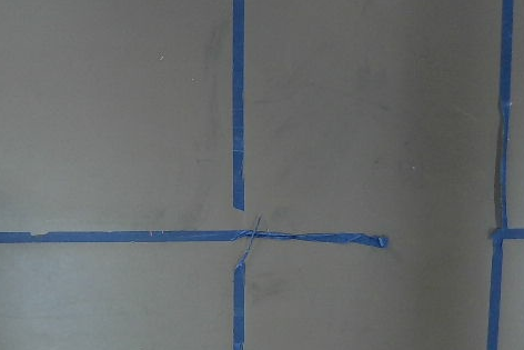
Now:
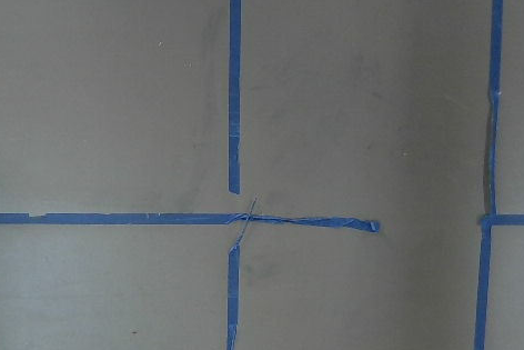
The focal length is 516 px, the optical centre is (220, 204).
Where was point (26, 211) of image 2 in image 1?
[27, 230]
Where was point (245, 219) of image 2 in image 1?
[251, 236]
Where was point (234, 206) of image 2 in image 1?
[239, 222]
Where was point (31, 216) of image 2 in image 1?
[33, 234]
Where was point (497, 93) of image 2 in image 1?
[508, 104]
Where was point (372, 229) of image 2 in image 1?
[380, 245]
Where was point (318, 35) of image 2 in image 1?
[323, 47]
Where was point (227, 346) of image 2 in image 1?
out of view
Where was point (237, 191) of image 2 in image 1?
[241, 207]
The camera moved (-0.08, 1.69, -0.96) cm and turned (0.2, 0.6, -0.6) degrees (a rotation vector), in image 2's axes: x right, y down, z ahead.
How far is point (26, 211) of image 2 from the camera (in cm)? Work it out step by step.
In image 1: (27, 230)
Lens distortion: small
Corrected for the turn = (27, 230) rotated by (-0.2, -0.6, 0.6) degrees = (21, 230)
Shift in y = 230 - 211 = 19 px
Pixels from centre = 230 - 204 = 26 px
Depth = (focal length · move down - pixels from centre · move ahead) / shift = (516 · 1.69 - 26 · (-0.96)) / 19 = (872.04 - (-24.96)) / 19 = 897 / 19 = 47.2 cm
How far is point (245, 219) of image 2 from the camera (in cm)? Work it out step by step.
In image 1: (251, 236)
Lens distortion: small
Corrected for the turn = (251, 236) rotated by (-0.2, -0.6, 0.6) degrees = (245, 238)
Shift in y = 238 - 219 = 19 px
Pixels from centre = 238 - 204 = 34 px
Depth = (focal length · move down - pixels from centre · move ahead) / shift = (516 · 1.69 - 34 · (-0.96)) / 19 = (872.04 - (-32.64)) / 19 = 904.68 / 19 = 47.6 cm
